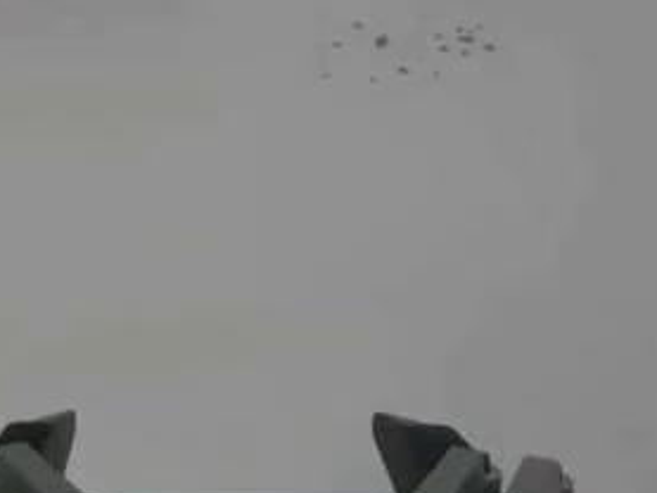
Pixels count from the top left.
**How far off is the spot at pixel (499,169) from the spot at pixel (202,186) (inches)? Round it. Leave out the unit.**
6

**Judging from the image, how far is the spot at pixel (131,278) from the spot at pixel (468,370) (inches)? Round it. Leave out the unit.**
6

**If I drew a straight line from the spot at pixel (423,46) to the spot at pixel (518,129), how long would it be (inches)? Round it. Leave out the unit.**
4

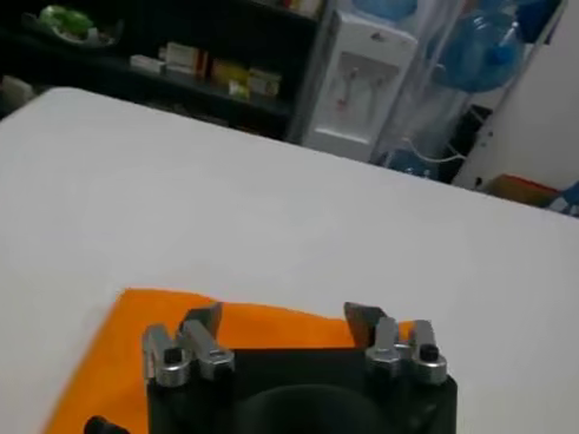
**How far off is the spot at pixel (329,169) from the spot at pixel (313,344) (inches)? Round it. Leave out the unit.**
13

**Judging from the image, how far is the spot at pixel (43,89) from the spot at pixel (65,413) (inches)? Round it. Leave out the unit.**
76

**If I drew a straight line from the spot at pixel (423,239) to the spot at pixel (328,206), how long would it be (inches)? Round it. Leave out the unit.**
5

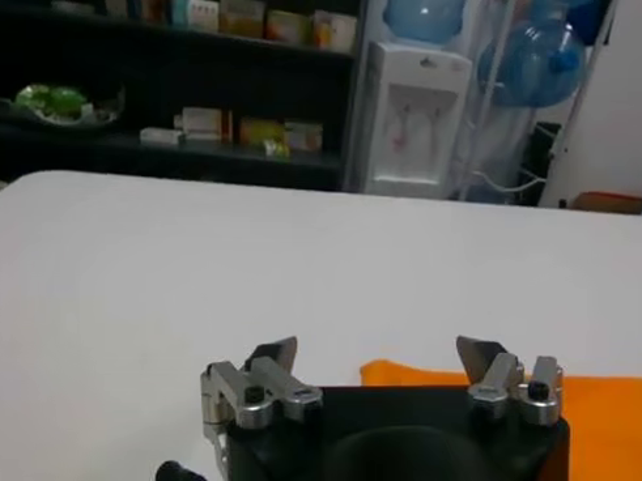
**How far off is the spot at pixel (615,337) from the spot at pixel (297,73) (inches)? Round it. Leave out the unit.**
61

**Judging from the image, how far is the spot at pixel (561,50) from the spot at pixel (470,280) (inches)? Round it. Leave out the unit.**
50

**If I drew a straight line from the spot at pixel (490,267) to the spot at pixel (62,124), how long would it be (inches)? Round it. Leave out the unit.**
60

